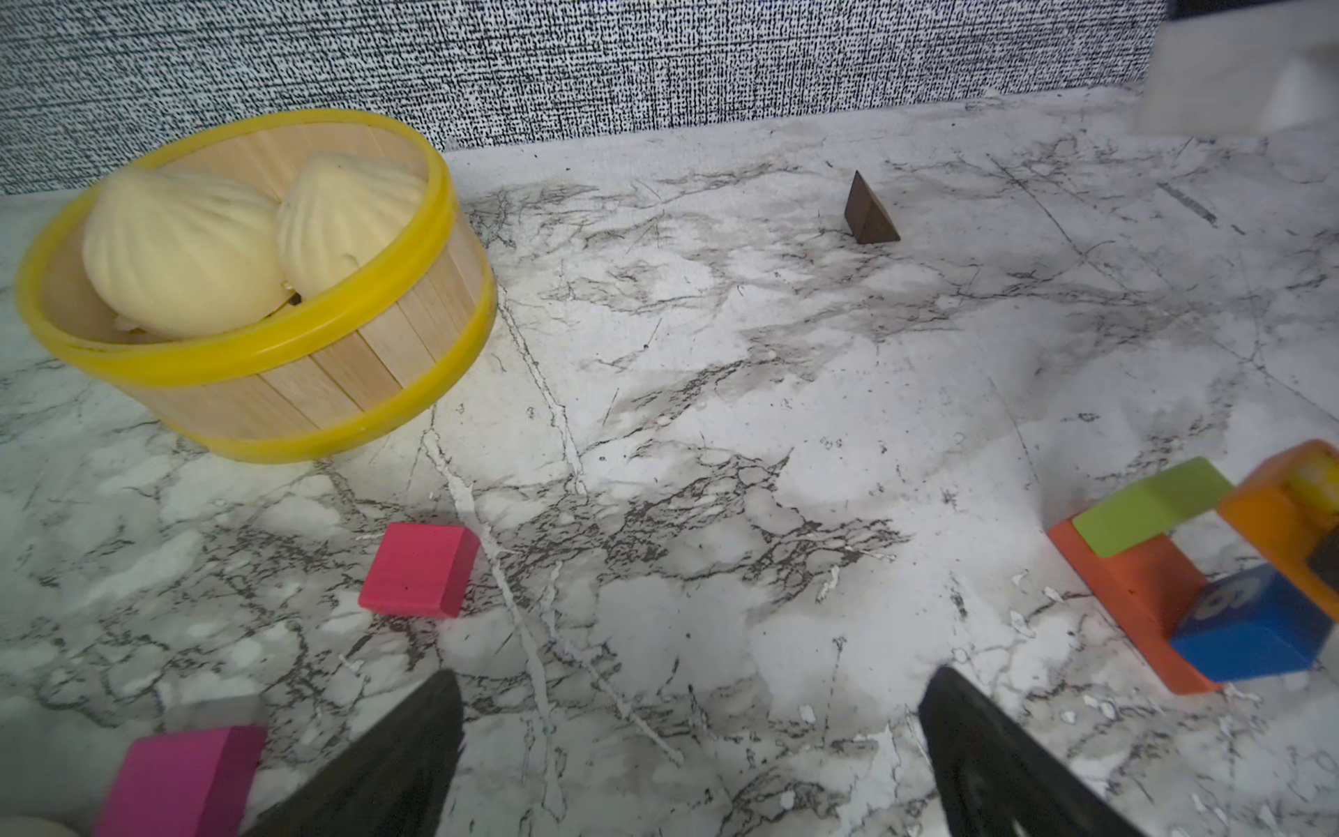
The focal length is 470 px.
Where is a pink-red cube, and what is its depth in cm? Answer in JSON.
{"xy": [415, 582], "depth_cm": 16.9}
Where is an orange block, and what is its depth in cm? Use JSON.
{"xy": [1146, 582], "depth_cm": 16.4}
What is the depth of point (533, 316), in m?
0.257
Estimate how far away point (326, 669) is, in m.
0.168
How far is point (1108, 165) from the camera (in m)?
0.325
